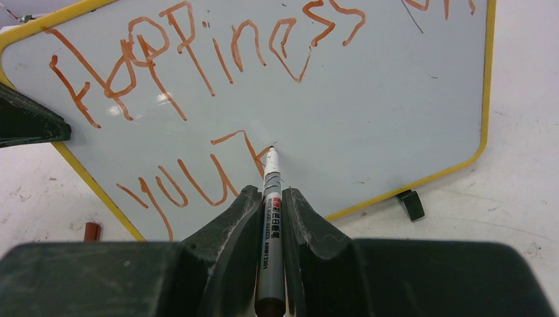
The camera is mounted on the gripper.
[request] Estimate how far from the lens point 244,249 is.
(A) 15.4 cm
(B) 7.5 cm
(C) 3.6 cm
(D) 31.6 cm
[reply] B
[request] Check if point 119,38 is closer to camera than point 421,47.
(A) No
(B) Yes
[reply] B
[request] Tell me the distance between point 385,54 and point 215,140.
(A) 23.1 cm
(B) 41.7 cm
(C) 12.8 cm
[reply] C
